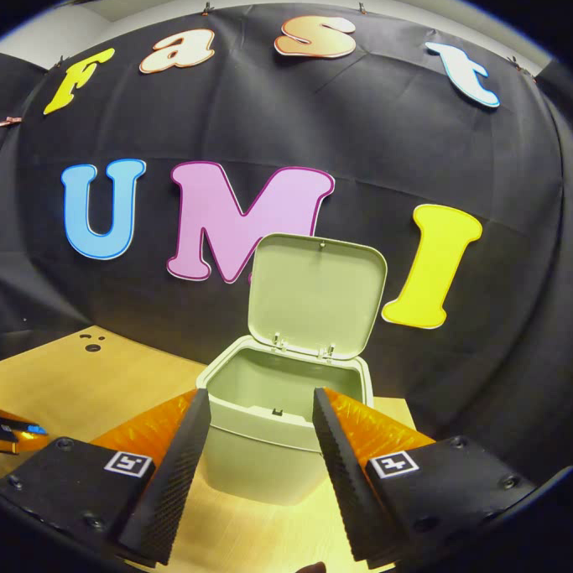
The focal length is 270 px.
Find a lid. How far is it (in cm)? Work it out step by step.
Pixel: (319, 273)
Edge pixels: (251, 284), (378, 308)
Apparent span = √((378 − 251)² + (308 − 284)²) = 129 px
Actual span ≈ 18.9 cm
Depth = focal length × actual span ÷ apparent span = 270 × 18.9 ÷ 129 = 39.6 cm
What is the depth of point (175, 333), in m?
0.711
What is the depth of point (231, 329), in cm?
64.6
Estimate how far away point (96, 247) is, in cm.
62.0
